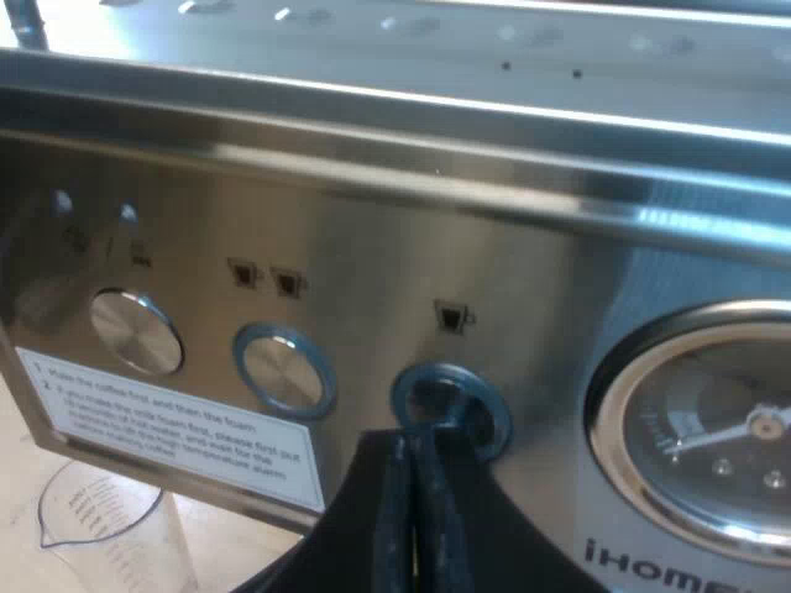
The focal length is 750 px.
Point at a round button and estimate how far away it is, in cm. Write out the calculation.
Position in the image: (136, 331)
Edge pixels: (98, 293), (176, 370)
Span in pixels = sqrt((176 - 98)**2 + (370 - 293)**2) = 110 px
Real span ~ 2.0 cm
Depth = focal length * real span / span in pixels = 750 * 2.0 / 110 = 13.6 cm
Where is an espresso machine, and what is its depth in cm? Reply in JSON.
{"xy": [494, 284], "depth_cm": 10.4}
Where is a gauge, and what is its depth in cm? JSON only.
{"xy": [723, 433], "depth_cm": 10.6}
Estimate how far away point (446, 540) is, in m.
0.082
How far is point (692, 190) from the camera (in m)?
0.088
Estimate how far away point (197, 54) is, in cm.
10.8
